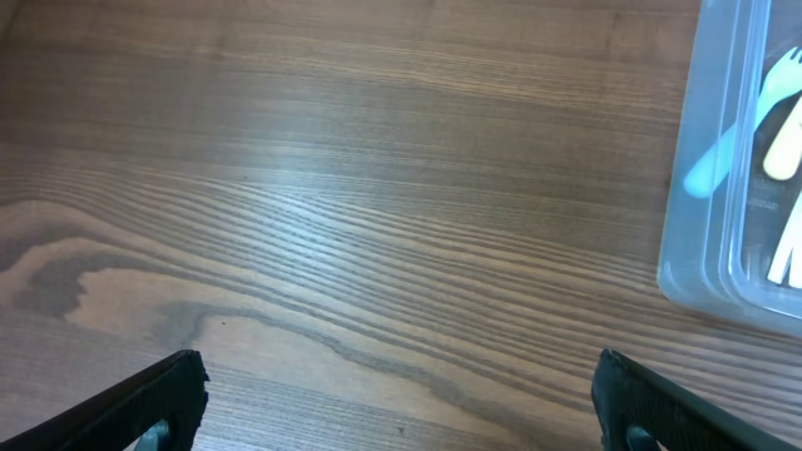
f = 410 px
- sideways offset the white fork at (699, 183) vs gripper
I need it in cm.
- right 23.2 centimeters
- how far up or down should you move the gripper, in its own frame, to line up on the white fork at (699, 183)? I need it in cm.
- down 3.5 centimeters
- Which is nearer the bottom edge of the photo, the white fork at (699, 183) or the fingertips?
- the fingertips
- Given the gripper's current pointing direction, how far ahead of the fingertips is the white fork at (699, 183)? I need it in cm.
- about 22.5 centimeters
